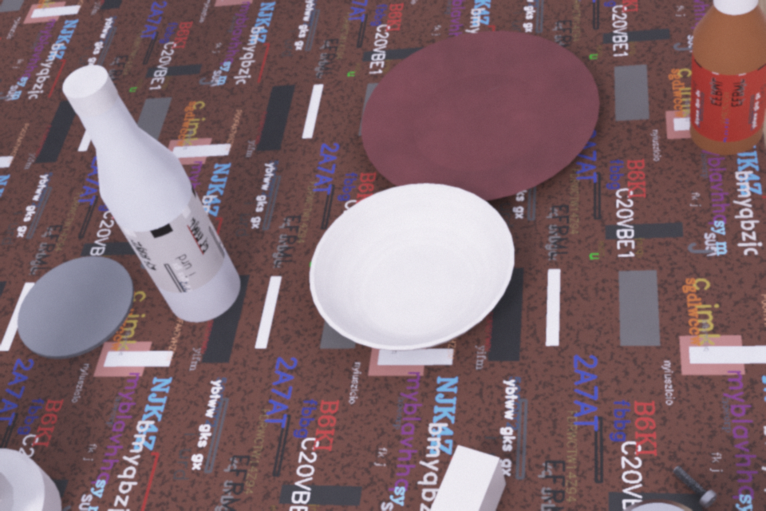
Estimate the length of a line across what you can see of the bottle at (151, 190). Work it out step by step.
Actual size: about 5.8 cm
Opposite edges: (111, 212), (185, 172)
Size in pixels = sqrt((185 - 111)^2 + (212 - 172)^2) = 84 px
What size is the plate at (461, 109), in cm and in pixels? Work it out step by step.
Actual size: about 20.1 cm
Opposite edges: (370, 95), (592, 130)
Size in pixels = sqrt((592 - 370)^2 + (130 - 95)^2) = 225 px
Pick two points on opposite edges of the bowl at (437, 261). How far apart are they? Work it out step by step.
Actual size: about 15.3 cm
Opposite edges: (310, 287), (513, 247)
Size in pixels = sqrt((513 - 310)^2 + (287 - 247)^2) = 207 px
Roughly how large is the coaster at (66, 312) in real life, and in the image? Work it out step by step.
Actual size: about 9.9 cm
Opposite edges: (23, 342), (127, 273)
Size in pixels = sqrt((127 - 23)^2 + (342 - 273)^2) = 125 px
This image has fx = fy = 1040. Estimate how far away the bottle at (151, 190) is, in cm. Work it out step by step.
Depth = focal length * actual size / size in pixels = 1040 * 5.8 / 84 = 71.8 cm
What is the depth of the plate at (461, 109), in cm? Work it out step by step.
Depth = focal length * actual size / size in pixels = 1040 * 20.1 / 225 = 92.9 cm
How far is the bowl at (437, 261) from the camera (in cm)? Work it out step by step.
Depth = focal length * actual size / size in pixels = 1040 * 15.3 / 207 = 76.9 cm
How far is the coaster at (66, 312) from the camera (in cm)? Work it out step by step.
Depth = focal length * actual size / size in pixels = 1040 * 9.9 / 125 = 82.4 cm
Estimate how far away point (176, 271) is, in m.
0.777
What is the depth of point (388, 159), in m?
0.877
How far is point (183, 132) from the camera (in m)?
0.969
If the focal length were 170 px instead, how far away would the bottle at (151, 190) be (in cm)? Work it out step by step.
Depth = focal length * actual size / size in pixels = 170 * 5.8 / 84 = 11.7 cm
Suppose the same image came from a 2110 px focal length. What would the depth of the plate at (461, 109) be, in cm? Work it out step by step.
Depth = focal length * actual size / size in pixels = 2110 * 20.1 / 225 = 188.5 cm
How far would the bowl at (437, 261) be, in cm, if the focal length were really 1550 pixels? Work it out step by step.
Depth = focal length * actual size / size in pixels = 1550 * 15.3 / 207 = 114.6 cm
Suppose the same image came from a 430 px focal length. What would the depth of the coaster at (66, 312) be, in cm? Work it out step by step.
Depth = focal length * actual size / size in pixels = 430 * 9.9 / 125 = 34.1 cm
